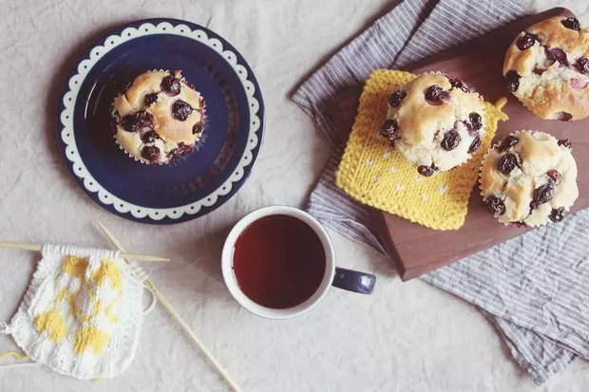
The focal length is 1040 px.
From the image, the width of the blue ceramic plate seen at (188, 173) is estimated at 6.5 in.
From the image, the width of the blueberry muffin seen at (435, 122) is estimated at 3.2 in.
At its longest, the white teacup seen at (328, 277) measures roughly 4.7 in.
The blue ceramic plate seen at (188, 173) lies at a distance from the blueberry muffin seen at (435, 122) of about 7.9 in.
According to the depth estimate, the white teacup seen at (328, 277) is 31.8 in from the camera.
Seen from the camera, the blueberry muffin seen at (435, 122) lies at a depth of 31.2 in.
